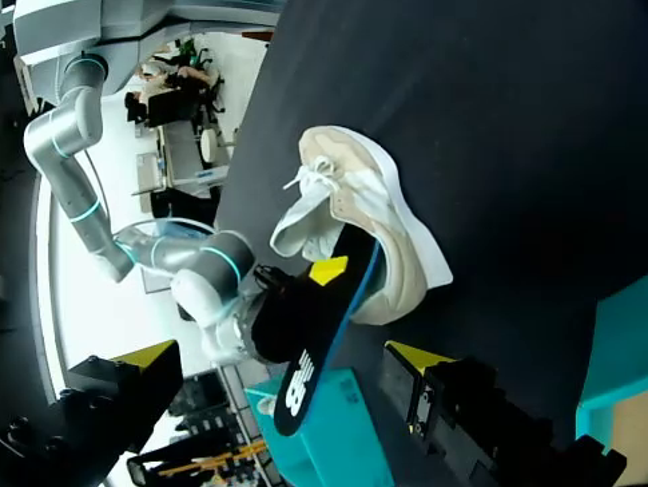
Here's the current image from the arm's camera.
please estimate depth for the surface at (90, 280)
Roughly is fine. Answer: Maybe 245 cm.
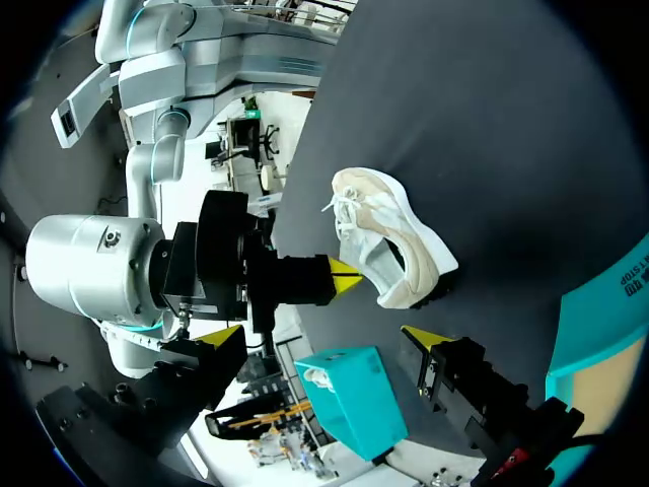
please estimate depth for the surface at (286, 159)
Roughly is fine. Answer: Maybe 297 cm.
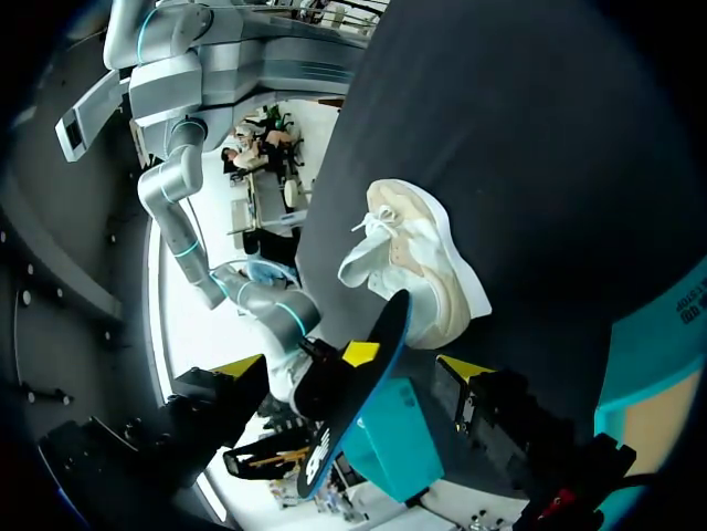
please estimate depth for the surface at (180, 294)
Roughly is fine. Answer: Maybe 279 cm.
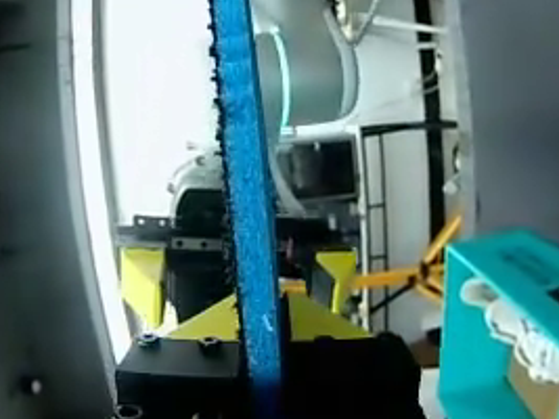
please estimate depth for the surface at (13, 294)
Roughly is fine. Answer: Maybe 301 cm.
